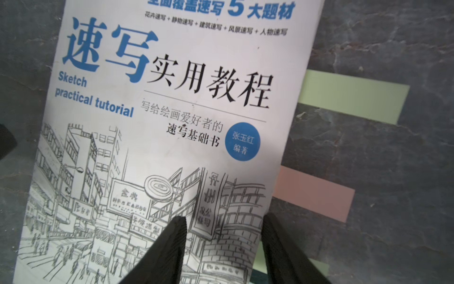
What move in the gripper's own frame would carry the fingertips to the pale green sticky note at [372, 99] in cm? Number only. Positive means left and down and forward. (-9.9, -6.2, 4.4)
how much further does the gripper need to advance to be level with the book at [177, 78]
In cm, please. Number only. 5.5
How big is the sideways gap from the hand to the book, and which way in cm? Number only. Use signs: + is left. 3.4
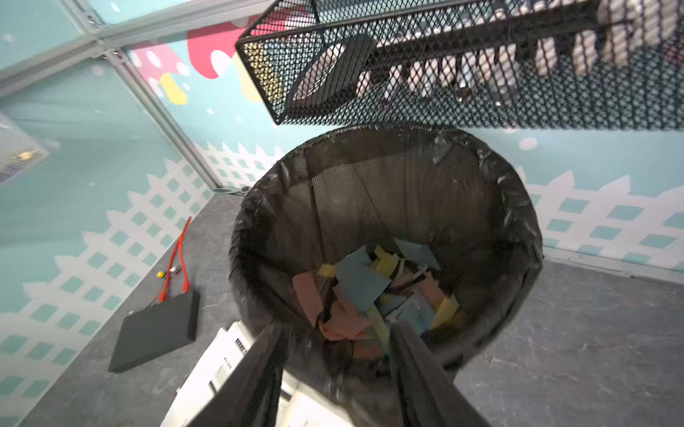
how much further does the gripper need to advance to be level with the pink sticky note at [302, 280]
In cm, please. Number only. 20.6
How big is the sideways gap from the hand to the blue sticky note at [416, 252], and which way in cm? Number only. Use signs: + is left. -13.6
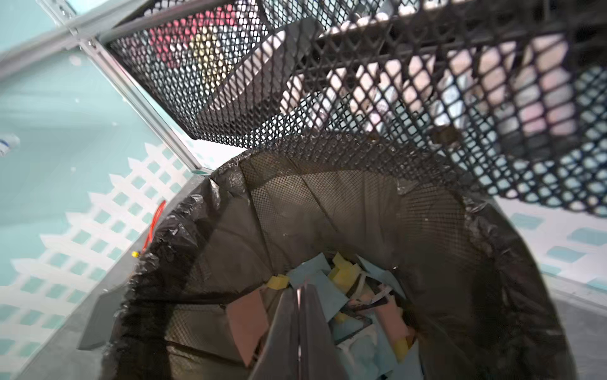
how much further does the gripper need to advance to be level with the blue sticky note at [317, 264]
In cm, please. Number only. 22.2
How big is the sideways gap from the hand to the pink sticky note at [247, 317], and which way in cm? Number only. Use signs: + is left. 6.9
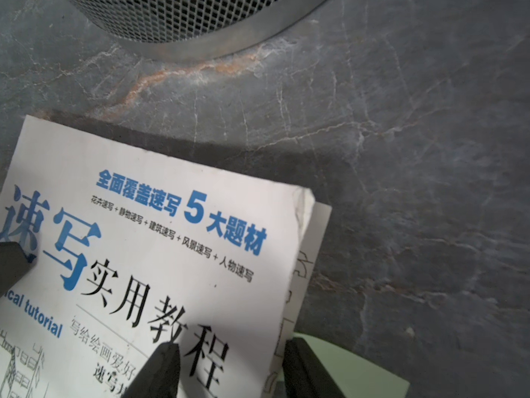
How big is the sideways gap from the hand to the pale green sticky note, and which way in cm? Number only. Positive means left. -5.6
